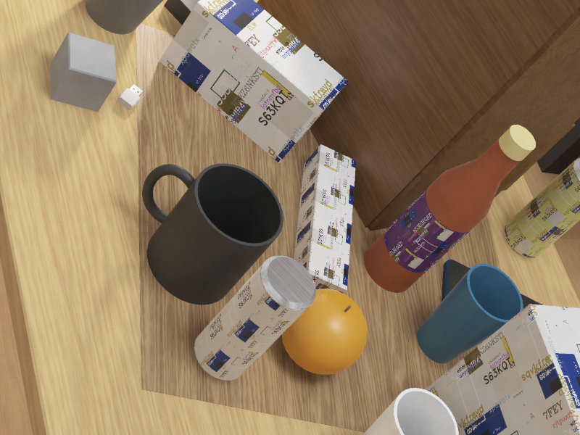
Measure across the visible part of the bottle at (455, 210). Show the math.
True size ≈ 6.0 cm
Edges: (430, 185), (473, 228)
Size in the image = √((473 - 430)² + (228 - 185)²) = 61 px
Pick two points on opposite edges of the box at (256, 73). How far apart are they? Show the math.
True size ≈ 16.7 cm
Edges: (188, 15), (313, 122)
Size in the image = √((313 - 188)² + (122 - 15)²) = 165 px
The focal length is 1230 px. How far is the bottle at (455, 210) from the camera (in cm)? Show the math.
Depth = focal length · true size / size in the image = 1230 · 6.0 / 61 = 121.0 cm
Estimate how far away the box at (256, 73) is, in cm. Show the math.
Depth = focal length · true size / size in the image = 1230 · 16.7 / 165 = 124.5 cm
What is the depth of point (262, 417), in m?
1.105
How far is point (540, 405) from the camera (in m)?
1.023
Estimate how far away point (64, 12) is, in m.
1.276
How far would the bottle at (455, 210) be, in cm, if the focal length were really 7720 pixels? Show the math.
Depth = focal length · true size / size in the image = 7720 · 6.0 / 61 = 759.3 cm
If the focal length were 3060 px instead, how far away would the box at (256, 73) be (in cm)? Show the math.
Depth = focal length · true size / size in the image = 3060 · 16.7 / 165 = 309.7 cm
